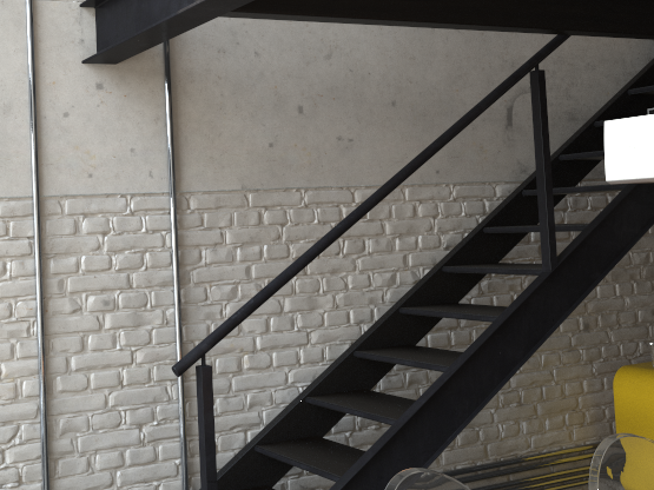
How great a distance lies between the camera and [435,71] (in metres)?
5.00

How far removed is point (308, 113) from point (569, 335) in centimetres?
185

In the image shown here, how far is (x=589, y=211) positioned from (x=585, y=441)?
3.82 ft

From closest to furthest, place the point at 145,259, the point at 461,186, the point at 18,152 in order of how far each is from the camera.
the point at 18,152
the point at 145,259
the point at 461,186

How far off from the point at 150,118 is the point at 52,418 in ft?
4.12

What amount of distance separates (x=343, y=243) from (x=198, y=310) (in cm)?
77

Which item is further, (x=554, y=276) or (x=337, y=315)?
(x=337, y=315)

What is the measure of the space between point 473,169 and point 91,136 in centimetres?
193

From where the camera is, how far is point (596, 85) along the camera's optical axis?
18.2 feet

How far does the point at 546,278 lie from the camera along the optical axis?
410 cm

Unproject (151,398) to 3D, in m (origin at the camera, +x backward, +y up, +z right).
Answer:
(-4.26, -0.62, -0.71)

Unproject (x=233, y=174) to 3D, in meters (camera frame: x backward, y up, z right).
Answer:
(-4.45, 0.30, -0.40)

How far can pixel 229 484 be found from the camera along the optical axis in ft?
13.7

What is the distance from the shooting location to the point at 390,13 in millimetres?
3619

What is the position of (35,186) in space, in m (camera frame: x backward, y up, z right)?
(-3.98, 0.22, -1.13)

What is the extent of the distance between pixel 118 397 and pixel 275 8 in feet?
5.68

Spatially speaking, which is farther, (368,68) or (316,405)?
(368,68)

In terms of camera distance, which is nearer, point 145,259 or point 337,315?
point 145,259

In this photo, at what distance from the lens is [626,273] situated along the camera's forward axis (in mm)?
5628

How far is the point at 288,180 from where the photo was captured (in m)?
4.58

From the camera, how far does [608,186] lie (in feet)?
14.8

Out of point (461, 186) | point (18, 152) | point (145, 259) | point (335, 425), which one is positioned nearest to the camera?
point (18, 152)

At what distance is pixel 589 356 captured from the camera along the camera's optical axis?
18.0ft
